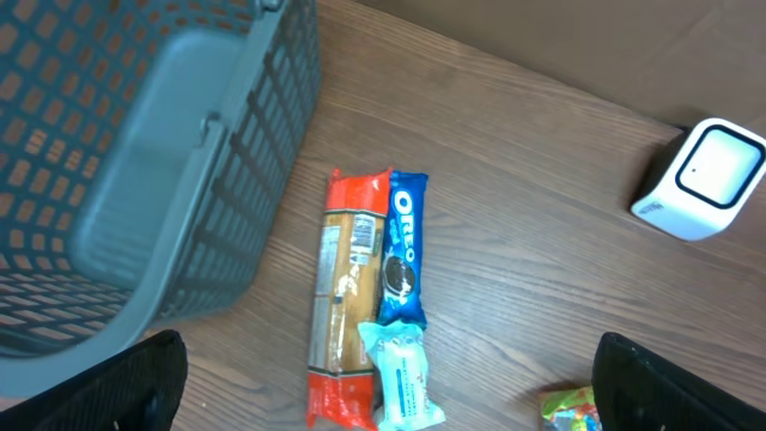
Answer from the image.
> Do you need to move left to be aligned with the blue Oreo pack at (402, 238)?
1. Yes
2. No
2. No
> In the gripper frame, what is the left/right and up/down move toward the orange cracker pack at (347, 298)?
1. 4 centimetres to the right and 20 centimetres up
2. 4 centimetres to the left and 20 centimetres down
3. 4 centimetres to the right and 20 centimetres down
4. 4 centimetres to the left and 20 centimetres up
2. 4 centimetres to the left and 20 centimetres down
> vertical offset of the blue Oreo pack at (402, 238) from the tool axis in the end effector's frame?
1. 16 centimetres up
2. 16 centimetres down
2. 16 centimetres down
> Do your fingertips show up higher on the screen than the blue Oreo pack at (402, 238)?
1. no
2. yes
1. no
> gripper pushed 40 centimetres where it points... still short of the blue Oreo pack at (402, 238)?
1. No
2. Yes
1. No
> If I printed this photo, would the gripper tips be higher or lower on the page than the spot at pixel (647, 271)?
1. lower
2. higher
1. lower
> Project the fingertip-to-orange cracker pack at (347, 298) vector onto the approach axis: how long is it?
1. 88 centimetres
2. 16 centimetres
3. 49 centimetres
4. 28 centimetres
4. 28 centimetres
